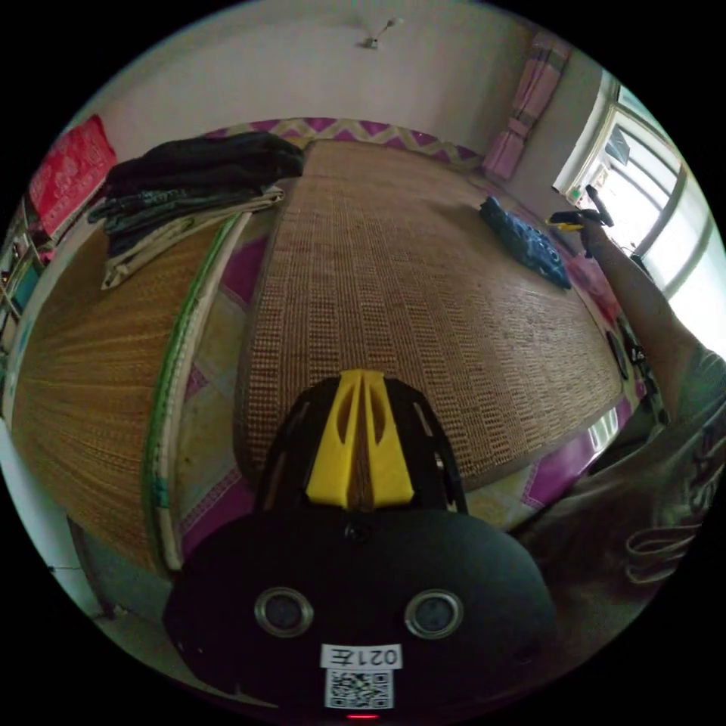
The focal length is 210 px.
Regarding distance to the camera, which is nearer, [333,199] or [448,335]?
[448,335]

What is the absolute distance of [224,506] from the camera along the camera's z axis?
6.70 inches

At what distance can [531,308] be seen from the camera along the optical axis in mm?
405

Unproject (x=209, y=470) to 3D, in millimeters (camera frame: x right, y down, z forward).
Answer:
(-177, 112, 182)

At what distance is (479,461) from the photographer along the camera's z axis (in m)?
0.235

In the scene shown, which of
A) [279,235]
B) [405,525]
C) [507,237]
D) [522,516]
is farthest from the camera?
[507,237]

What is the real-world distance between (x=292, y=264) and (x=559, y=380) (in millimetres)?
551

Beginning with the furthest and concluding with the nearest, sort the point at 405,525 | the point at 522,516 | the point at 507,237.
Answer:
the point at 507,237 → the point at 522,516 → the point at 405,525

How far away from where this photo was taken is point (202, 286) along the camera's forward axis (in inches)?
10.02

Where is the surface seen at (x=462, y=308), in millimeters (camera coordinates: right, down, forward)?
(166, -106, 346)

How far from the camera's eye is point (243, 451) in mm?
184

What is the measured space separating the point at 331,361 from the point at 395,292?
0.161m

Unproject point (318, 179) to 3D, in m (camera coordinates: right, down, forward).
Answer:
(-0.163, -0.609, 0.511)

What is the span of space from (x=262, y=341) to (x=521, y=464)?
39.4 cm

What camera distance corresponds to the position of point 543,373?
1.064 ft

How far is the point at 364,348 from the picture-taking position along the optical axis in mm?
271

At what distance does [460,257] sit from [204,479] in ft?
1.989

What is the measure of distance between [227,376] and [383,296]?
0.824ft

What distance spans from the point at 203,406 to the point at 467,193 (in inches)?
50.25

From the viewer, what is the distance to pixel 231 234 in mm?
318

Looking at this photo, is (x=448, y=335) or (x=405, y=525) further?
(x=448, y=335)

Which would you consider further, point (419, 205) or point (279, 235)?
point (419, 205)

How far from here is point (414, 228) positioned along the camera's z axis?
448 mm
